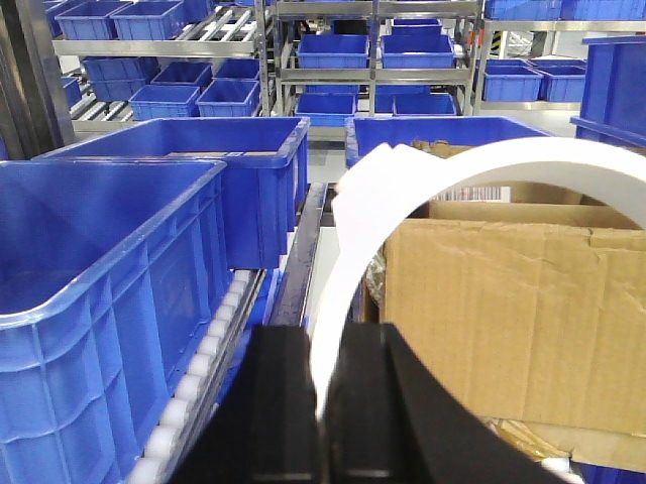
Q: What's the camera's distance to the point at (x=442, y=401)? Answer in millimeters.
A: 84mm
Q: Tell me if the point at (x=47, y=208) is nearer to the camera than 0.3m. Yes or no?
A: no
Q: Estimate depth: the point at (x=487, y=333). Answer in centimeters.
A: 36.3cm
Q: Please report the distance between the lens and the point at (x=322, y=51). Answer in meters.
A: 2.877m
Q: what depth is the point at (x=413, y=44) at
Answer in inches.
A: 115.9in
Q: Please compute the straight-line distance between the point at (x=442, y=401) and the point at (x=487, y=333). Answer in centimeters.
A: 30.0cm
